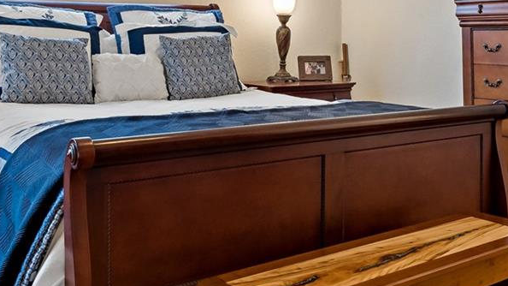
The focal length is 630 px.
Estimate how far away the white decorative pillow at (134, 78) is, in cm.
299.4
